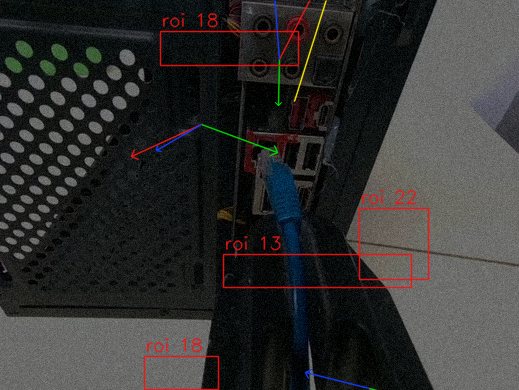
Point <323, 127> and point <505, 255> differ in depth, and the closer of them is point <323, 127>.
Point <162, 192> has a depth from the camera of 14.1 centimetres.
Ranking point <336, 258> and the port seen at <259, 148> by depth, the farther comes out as the port seen at <259, 148>.
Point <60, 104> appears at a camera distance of 11.4 centimetres.
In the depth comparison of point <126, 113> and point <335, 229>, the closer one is point <335, 229>.
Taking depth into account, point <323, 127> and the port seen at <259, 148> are 2.7 centimetres apart.
